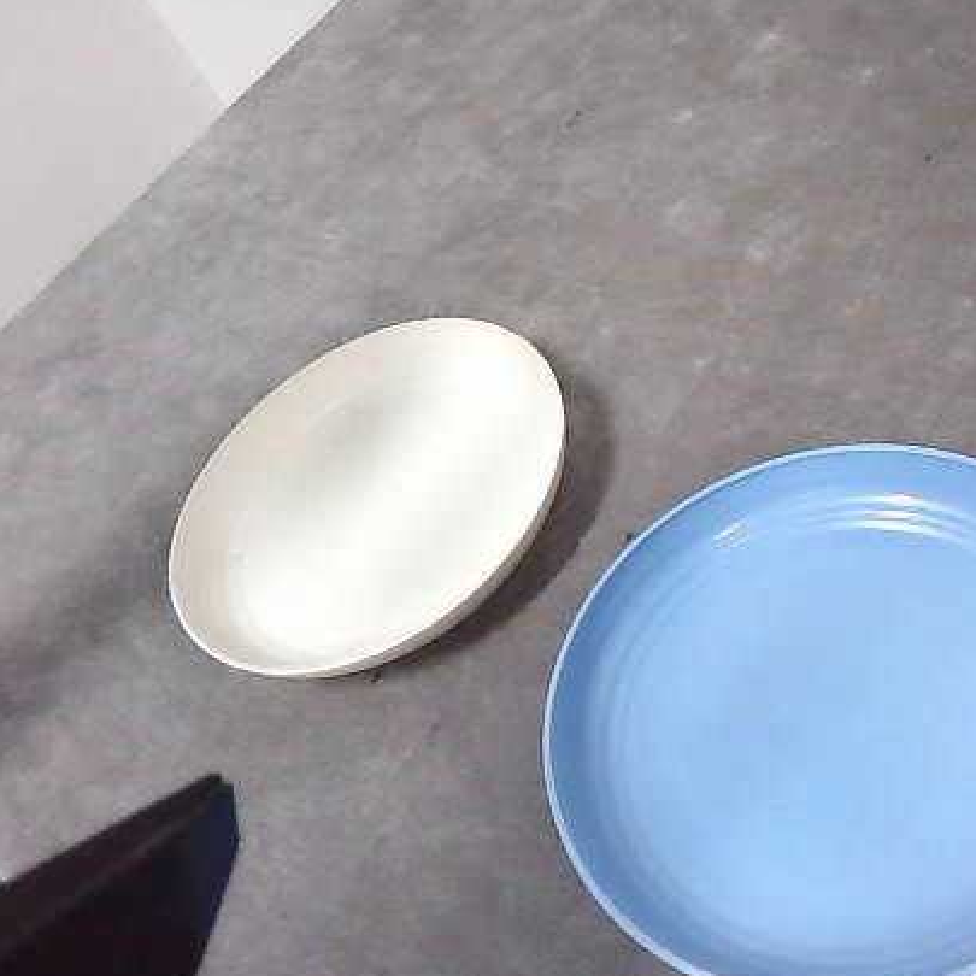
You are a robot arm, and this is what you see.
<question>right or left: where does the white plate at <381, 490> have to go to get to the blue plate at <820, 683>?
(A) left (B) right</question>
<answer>B</answer>
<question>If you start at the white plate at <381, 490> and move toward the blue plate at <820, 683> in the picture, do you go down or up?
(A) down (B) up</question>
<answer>A</answer>
